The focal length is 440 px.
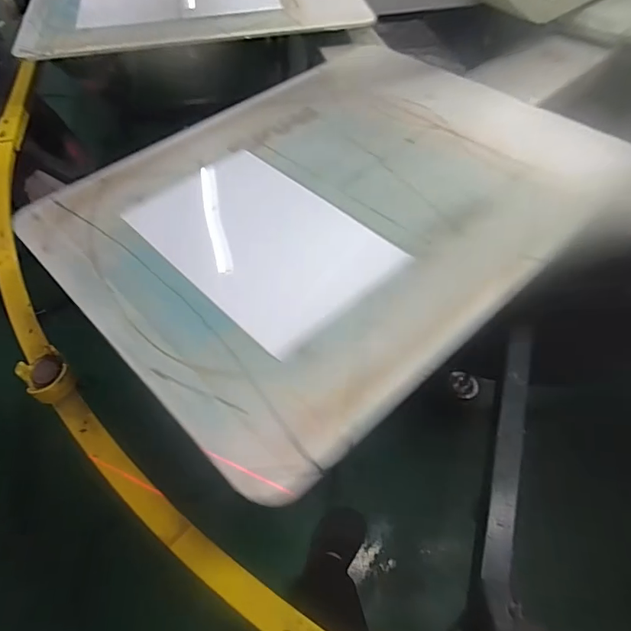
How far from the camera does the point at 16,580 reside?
1.136 metres

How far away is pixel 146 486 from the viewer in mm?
553

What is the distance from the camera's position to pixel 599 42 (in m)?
1.034

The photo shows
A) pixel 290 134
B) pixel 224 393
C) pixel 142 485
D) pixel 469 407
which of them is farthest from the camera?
pixel 469 407

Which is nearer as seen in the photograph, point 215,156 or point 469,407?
point 215,156

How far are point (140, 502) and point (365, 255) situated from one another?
45.9cm

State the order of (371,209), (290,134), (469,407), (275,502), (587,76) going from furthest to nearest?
(469,407) → (587,76) → (290,134) → (371,209) → (275,502)

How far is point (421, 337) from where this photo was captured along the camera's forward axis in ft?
1.815

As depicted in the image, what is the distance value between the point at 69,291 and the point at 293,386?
12.88 inches

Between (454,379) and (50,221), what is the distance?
1269 millimetres

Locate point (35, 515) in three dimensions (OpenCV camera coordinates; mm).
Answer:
(-864, 617, 1212)

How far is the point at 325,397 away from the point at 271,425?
0.229 feet

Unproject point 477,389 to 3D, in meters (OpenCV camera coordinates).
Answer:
(0.501, 0.244, 1.484)

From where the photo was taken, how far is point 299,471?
0.434m

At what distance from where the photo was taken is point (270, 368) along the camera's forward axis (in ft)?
1.679

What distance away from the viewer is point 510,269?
0.642 meters

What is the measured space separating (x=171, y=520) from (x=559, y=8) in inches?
42.46

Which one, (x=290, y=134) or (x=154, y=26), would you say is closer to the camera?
(x=290, y=134)

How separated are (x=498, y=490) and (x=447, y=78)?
0.784 m

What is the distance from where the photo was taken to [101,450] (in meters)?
0.581

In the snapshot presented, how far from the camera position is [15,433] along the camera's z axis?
4.074ft

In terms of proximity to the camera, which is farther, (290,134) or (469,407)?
(469,407)

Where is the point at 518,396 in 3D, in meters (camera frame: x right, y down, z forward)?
(0.403, 0.172, 0.958)
